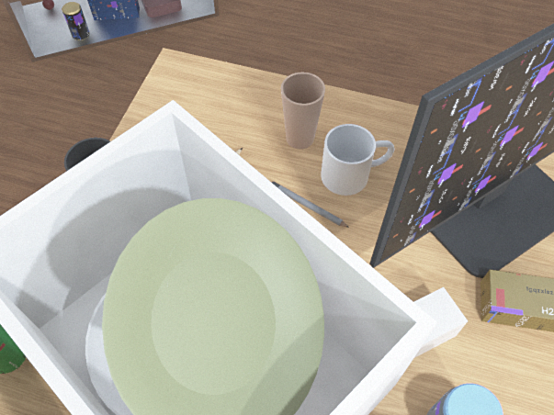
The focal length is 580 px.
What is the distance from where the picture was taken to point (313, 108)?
2.805ft

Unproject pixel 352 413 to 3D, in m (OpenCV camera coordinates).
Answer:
(0.067, 0.183, 0.505)

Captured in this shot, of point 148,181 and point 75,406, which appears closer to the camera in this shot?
point 75,406

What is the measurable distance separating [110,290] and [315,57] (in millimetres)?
1761

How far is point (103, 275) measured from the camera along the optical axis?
807 mm

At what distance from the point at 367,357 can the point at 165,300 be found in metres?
0.295

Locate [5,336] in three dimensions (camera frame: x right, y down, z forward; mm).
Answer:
(-328, 156, 693)

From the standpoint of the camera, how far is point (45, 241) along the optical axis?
0.670m

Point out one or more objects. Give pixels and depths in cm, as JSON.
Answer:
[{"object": "mug", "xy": [350, 150], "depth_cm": 91.3}, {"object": "box", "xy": [537, 303], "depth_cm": 75.4}, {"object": "cup", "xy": [301, 114], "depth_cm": 86.0}]

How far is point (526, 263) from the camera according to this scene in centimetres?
83.2

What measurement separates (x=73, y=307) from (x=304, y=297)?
35.5 cm

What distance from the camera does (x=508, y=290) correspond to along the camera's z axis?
2.505 feet

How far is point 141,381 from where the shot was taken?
0.502 meters

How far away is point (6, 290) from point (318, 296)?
366 millimetres

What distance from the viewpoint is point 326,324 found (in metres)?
0.749

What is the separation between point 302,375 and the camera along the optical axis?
1.953 feet
